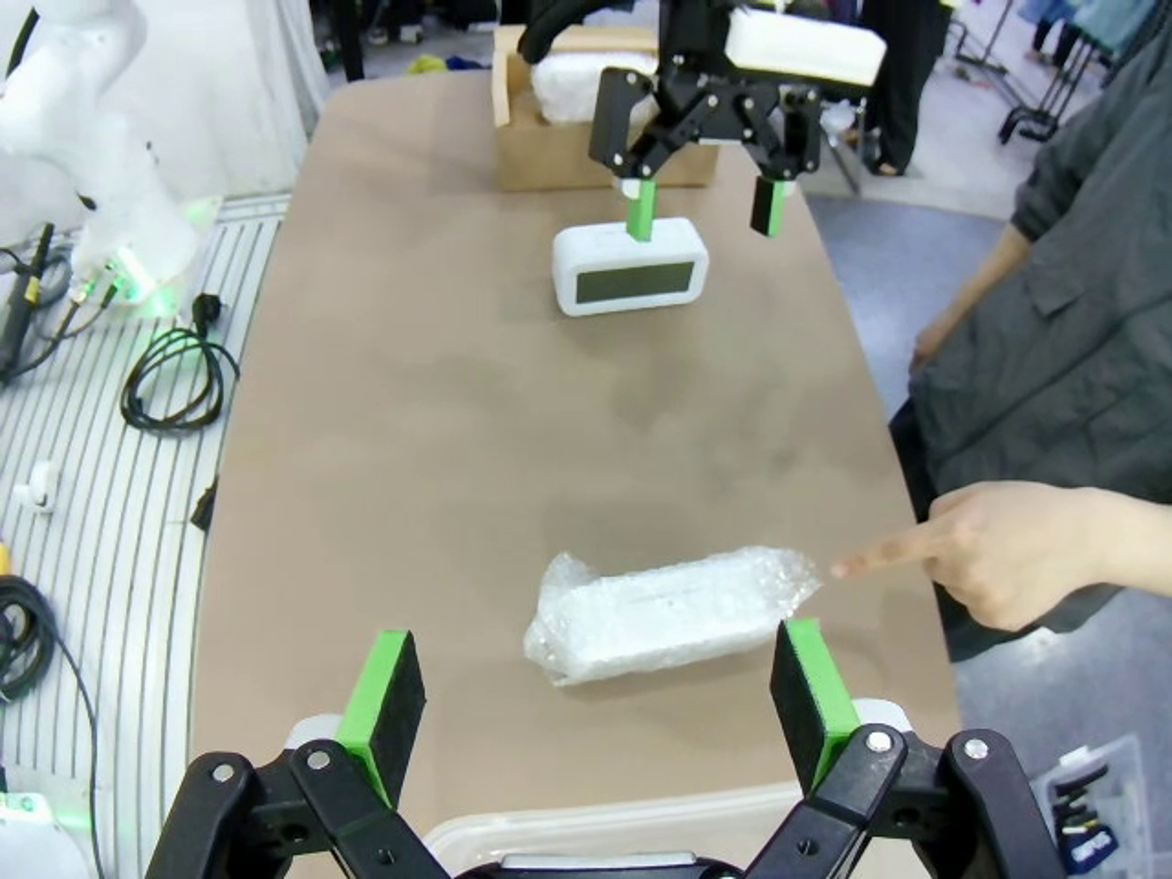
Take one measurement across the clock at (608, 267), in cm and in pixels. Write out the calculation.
Physical size ~ 14.0 cm
Edge pixels: (553, 274), (707, 256)
Apparent size = sqrt((707 - 553)**2 + (274 - 256)**2) = 155 px
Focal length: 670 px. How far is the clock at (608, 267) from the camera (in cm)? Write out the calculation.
Depth = focal length * physical size / apparent size = 670 * 14.0 / 155 = 60.5 cm
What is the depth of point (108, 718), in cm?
52.0
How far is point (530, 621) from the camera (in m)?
0.476
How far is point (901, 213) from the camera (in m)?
2.114
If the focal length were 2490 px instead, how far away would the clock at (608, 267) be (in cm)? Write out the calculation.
Depth = focal length * physical size / apparent size = 2490 * 14.0 / 155 = 224.9 cm
